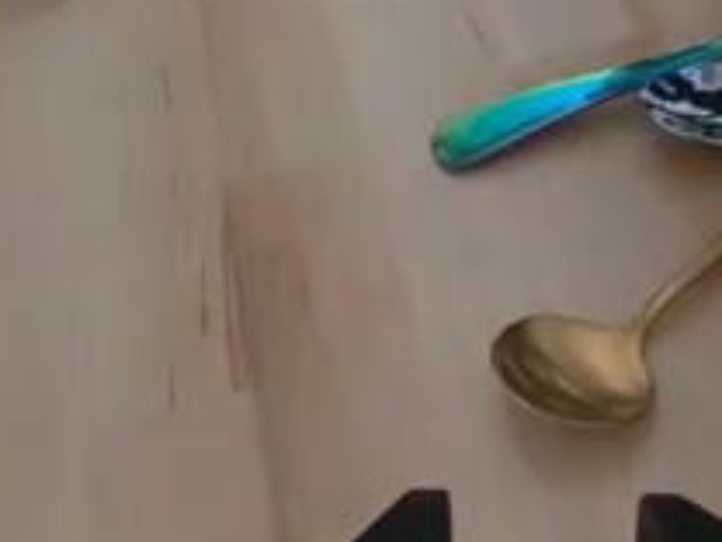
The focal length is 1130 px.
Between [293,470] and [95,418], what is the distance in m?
0.058

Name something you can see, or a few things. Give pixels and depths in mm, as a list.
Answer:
- gold spoon (577, 366): 262 mm

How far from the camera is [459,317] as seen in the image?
11.60 inches

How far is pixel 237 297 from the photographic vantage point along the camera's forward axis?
0.314m

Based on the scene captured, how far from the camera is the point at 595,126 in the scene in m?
0.328

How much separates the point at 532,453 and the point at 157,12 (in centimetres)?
21.7

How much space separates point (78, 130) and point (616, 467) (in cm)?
20.7

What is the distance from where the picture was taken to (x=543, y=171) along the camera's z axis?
32.0 cm

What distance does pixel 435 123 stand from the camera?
34.1 cm

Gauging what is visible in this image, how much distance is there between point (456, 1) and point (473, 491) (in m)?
0.179

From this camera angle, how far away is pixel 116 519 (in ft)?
0.910

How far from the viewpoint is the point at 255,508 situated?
0.272 m

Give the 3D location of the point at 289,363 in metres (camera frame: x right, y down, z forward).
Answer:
(-0.018, 0.024, 0.297)

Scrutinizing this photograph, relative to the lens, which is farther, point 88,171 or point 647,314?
point 88,171

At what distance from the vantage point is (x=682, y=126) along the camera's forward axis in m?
0.303

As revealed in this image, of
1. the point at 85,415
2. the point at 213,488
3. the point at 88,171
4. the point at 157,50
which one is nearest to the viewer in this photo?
the point at 213,488

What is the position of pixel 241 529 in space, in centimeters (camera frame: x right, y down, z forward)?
(-2.8, 6.2, 26.9)
